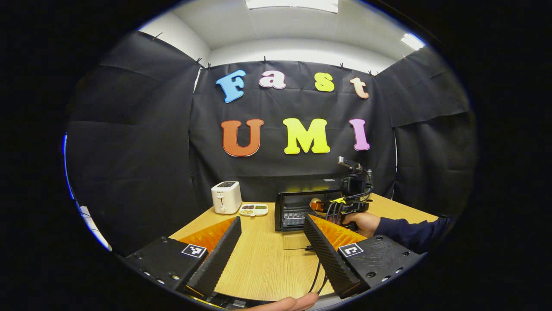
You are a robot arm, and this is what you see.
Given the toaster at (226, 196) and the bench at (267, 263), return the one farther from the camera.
toaster
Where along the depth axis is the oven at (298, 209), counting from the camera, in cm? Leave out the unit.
54.8
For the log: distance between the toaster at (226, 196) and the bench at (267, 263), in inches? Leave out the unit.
15.9
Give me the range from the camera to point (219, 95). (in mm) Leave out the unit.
943
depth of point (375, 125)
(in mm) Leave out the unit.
938
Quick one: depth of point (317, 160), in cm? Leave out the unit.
93.5
